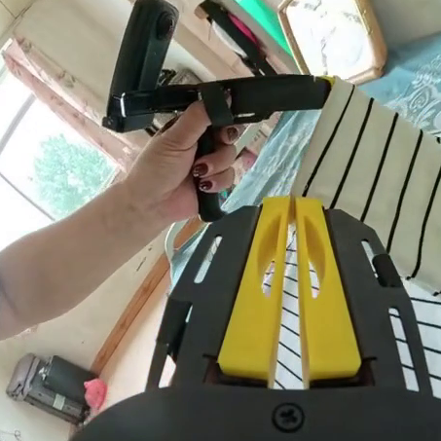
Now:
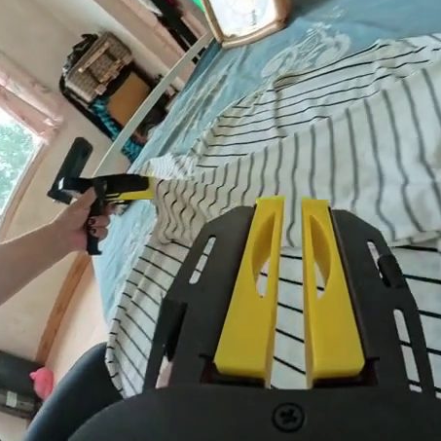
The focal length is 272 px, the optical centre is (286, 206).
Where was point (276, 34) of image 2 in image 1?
[374, 82]
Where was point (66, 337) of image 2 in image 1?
[126, 354]
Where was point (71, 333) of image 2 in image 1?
[132, 351]
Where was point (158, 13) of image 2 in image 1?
[241, 53]
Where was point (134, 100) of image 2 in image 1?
hidden
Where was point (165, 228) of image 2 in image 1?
hidden
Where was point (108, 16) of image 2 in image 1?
[188, 54]
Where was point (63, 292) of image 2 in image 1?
[126, 313]
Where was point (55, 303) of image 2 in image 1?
[116, 322]
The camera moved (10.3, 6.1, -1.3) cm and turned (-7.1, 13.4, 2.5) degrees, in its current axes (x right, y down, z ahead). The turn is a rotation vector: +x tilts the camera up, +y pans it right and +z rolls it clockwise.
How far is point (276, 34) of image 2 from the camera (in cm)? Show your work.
Same point in image 1: (374, 82)
Lens distortion: too large to triangulate
Estimated depth ≈ 75.3 cm
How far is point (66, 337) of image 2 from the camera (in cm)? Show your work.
Same point in image 1: (126, 354)
Lens distortion: too large to triangulate
Estimated depth ≈ 239.5 cm
